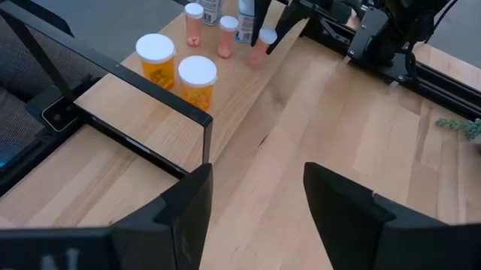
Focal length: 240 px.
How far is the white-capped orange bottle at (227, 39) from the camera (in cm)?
36.3
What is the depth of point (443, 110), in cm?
49.5
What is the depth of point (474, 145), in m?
0.46
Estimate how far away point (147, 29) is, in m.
1.64
